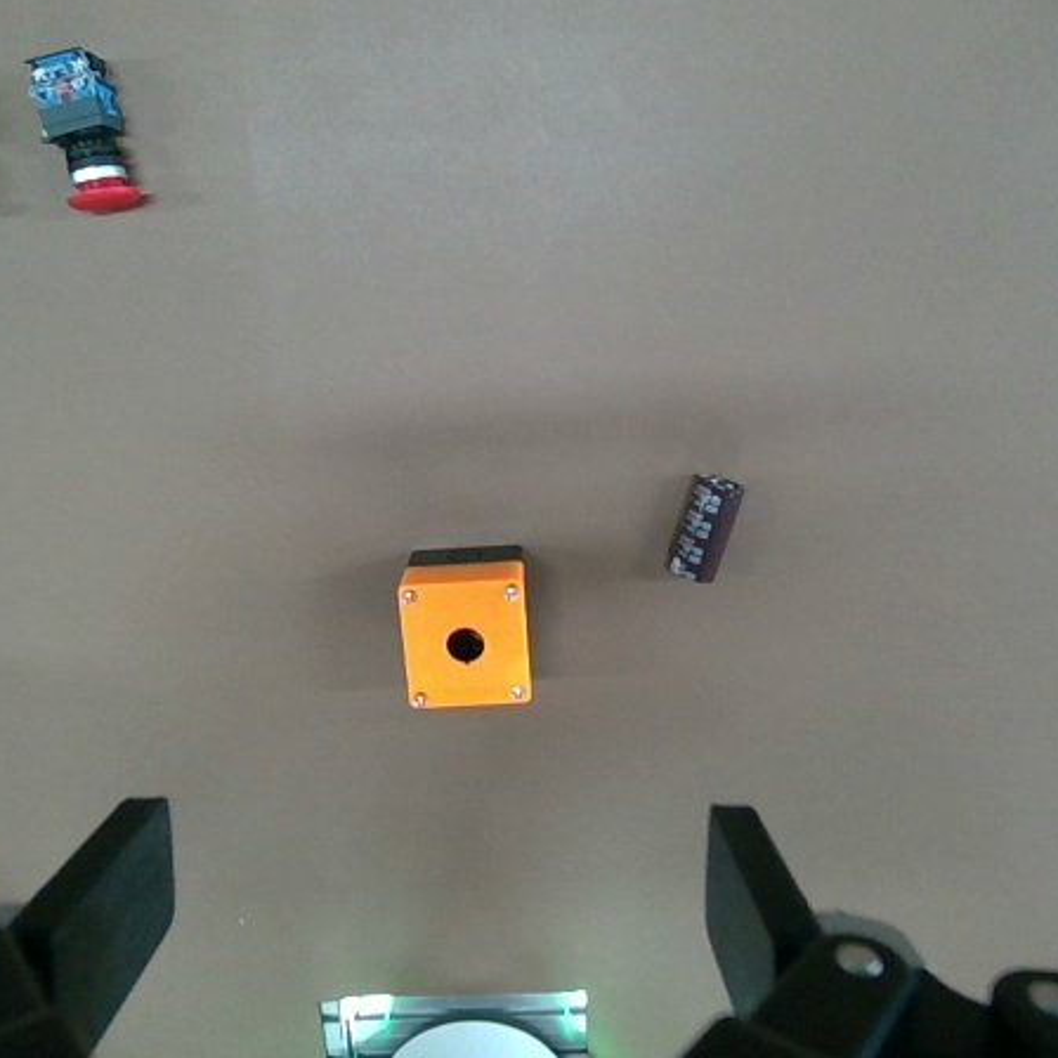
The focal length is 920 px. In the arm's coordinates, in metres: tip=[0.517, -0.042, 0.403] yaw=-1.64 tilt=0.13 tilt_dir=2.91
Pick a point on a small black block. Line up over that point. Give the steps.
Small black block: pixel (704, 532)
Spot straight below the gripper: (497, 433)
Offset right in the picture ≈ 0.124 m
Offset up in the picture ≈ -0.058 m
Picture right, in the arm's axes = (cos(yaw), sin(yaw)) = (cos(-1.64), sin(-1.64)) = (-0.069, -0.998)
Picture up, in the arm's axes = (-sin(yaw), cos(yaw)) = (0.998, -0.069)
Move = offset right · picture right + offset up · picture up = 0.124 · (-0.069, -0.998) + (-0.058) · (0.998, -0.069) = (-0.066, -0.120) m
Target = tip + move = (0.517, -0.042) + (-0.066, -0.120) = (0.451, -0.162) m
Distance to move = √((-0.066)² + (-0.120)²) = 0.137 m
Lined up before moving (within 0.02 m)? 0.137 ≥ 0.02, so no
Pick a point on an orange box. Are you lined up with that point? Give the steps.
Orange box: pixel (464, 634)
Spot straight below the gripper: (497, 433)
Offset right in the picture ≈ -0.020 m
Offset up in the picture ≈ -0.112 m
Picture right, in the arm's axes = (cos(yaw), sin(yaw)) = (cos(-1.64), sin(-1.64)) = (-0.069, -0.998)
Picture up, in the arm's axes = (-sin(yaw), cos(yaw)) = (0.998, -0.069)
Move = offset right · picture right + offset up · picture up = -0.020 · (-0.069, -0.998) + (-0.112) · (0.998, -0.069) = (-0.110, 0.028) m
Target = tip + move = (0.517, -0.042) + (-0.110, 0.028) = (0.407, -0.014) m
Distance to move = √((-0.110)² + 0.028²) = 0.114 m
Lined up (within 0.02 m)? 0.114 ≥ 0.02, so no
